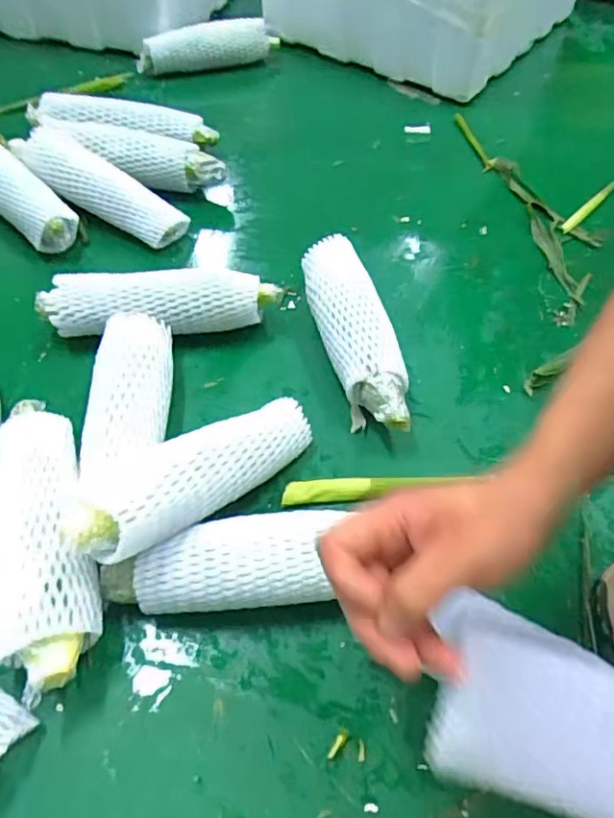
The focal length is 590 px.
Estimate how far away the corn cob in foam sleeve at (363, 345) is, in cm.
62.0
